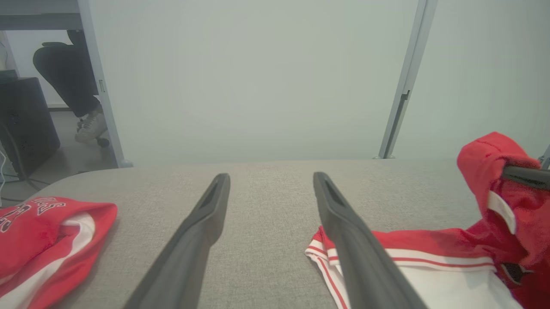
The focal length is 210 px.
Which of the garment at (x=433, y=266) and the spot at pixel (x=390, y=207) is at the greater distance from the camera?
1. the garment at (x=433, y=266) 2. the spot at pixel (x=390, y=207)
2
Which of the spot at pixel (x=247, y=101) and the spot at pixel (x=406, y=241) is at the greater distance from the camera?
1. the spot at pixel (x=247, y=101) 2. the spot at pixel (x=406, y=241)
1
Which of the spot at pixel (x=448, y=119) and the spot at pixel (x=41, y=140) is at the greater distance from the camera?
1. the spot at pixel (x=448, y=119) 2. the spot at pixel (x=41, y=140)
2
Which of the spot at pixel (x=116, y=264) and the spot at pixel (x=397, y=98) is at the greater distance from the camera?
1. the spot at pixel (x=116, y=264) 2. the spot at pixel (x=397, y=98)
2
